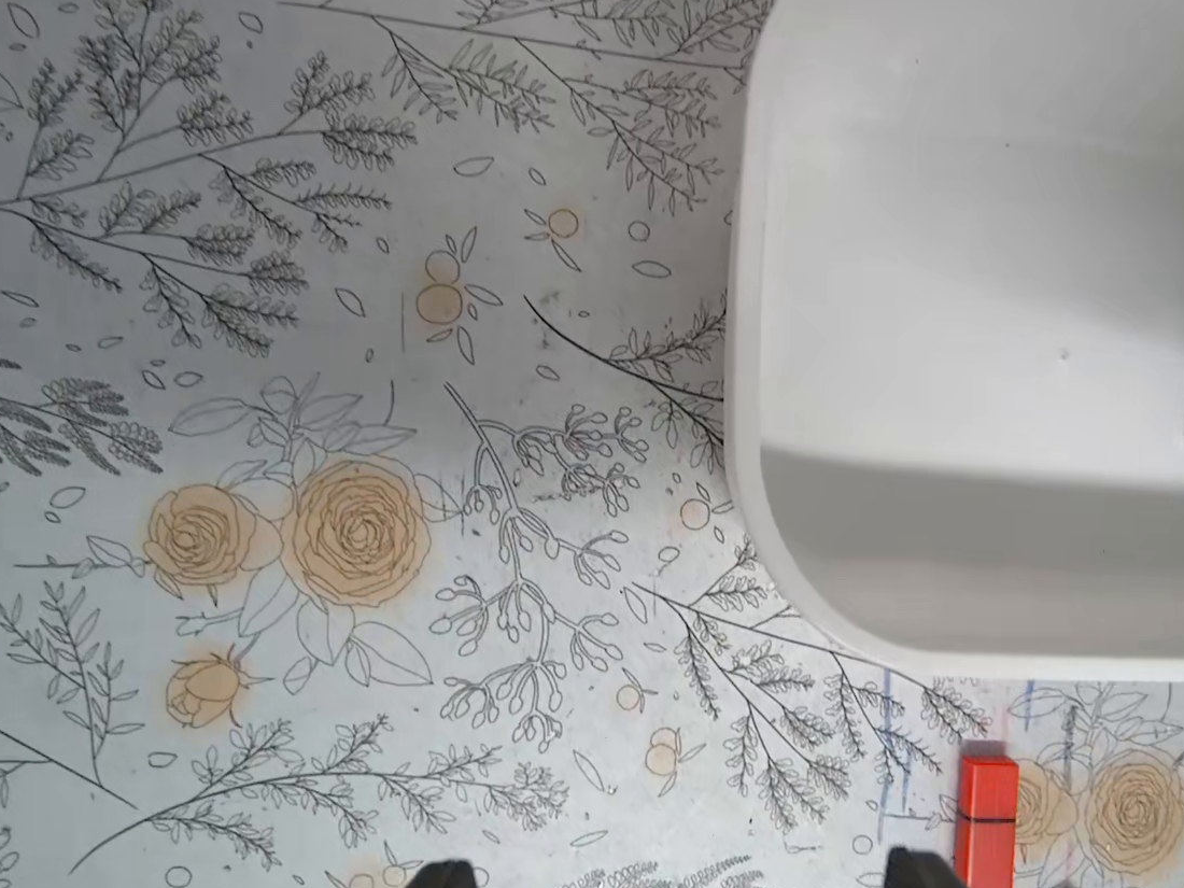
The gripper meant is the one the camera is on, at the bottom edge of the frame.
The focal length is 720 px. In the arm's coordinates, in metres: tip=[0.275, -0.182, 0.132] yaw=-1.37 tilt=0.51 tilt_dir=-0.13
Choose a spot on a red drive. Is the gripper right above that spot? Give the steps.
Red drive: at (990, 821)
Where the gripper would land: (587, 656)
Error right in the picture ≈ 0.125 m
Error up in the picture ≈ -0.052 m
Picture right, in the arm's axes = (cos(yaw), sin(yaw)) = (cos(-1.37), sin(-1.37)) = (0.199, -0.980)
Picture up, in the arm's axes = (-sin(yaw), cos(yaw)) = (0.980, 0.199)
Move = error right × picture right + error up × picture up = 0.125 × (0.199, -0.980) + (-0.052) × (0.980, 0.199) = (-0.026, -0.133) m
Goal = tip + move = (0.275, -0.182) + (-0.026, -0.133) = (0.249, -0.315) m
Distance to move = √((-0.026)² + (-0.133)²) = 0.136 m
Lined up (within 0.02 m)? 0.136 ≥ 0.02, so no
